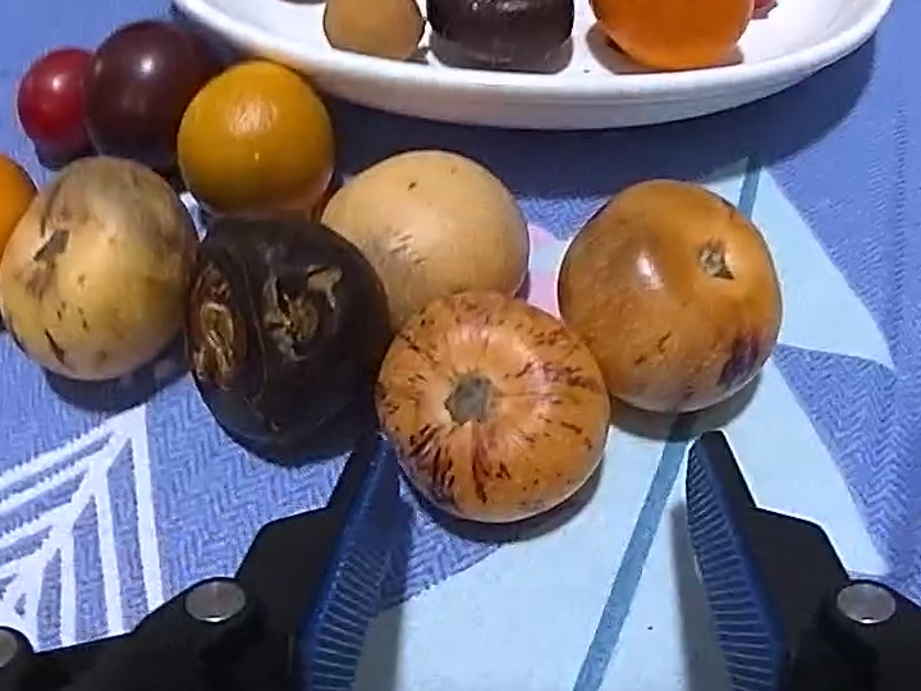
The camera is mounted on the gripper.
Find the depth of the speckled orange-brown fruit at pixel (x=494, y=411). about 12.5 centimeters
Quick check: width of the speckled orange-brown fruit at pixel (x=494, y=411)? about 3.9 centimeters
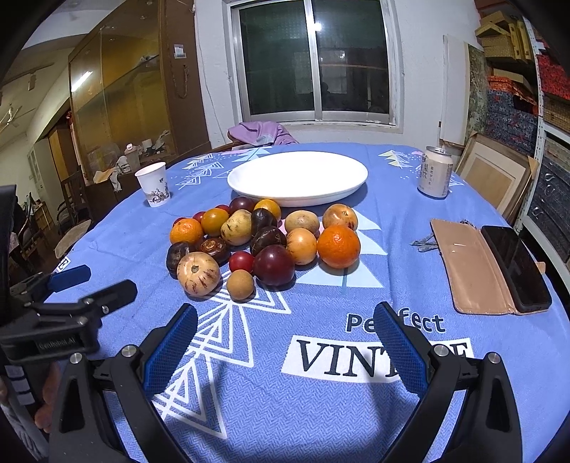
Find the depth of the paper cup at pixel (x=151, y=177). about 37.2 centimeters
Quick check: width of the large orange at pixel (x=337, y=243)? about 4.5 centimeters
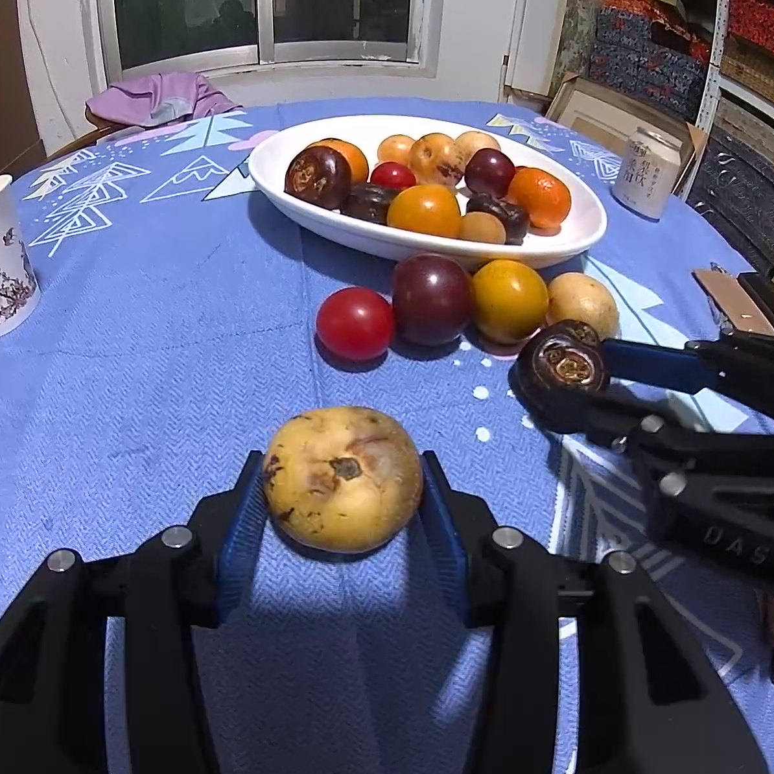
Find the depth of the blemished yellow fruit at pixel (x=341, y=476). about 9.8 centimeters
Quick check: width of the blemished yellow fruit at pixel (x=341, y=476)? about 4.4 centimeters
